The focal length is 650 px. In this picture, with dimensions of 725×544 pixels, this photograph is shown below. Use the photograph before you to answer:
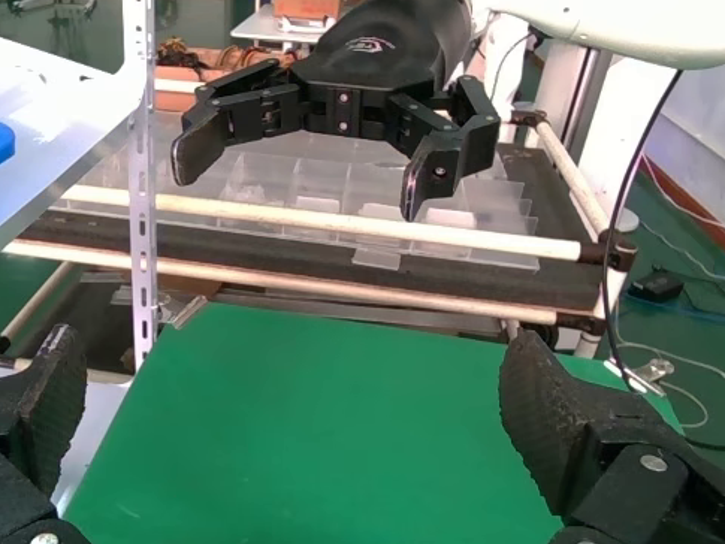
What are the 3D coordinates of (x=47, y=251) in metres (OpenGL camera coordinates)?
(-0.529, 0.036, -1.030)

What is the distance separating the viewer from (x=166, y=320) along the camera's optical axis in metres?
0.81

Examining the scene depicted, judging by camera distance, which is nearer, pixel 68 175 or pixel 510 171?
pixel 68 175

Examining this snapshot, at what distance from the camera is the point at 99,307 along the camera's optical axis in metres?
1.54

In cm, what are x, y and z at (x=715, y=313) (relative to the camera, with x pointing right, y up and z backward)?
(132.3, -16.4, -269.4)

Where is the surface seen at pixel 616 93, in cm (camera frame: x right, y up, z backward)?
(61.3, 43.6, -174.3)

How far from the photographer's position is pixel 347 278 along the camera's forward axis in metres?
1.03

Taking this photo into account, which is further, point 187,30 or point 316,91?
point 187,30

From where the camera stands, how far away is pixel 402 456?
65.3 cm

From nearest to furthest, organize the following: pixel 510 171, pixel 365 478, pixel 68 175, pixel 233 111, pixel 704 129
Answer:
1. pixel 233 111
2. pixel 68 175
3. pixel 365 478
4. pixel 510 171
5. pixel 704 129

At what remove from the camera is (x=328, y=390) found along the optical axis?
0.72 m

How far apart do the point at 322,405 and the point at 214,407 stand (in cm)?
11.7

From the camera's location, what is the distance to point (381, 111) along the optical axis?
355 millimetres

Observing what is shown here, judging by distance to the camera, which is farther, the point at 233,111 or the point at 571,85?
the point at 571,85

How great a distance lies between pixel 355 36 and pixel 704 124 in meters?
3.46

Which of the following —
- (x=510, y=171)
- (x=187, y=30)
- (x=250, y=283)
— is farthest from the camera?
(x=187, y=30)

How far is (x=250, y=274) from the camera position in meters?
1.03

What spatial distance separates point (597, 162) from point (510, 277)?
84.2 centimetres

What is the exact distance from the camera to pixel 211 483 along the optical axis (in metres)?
0.58

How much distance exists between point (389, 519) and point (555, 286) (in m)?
0.57

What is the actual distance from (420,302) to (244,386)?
0.40 metres

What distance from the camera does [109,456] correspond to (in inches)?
23.23

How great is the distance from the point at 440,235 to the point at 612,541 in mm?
927
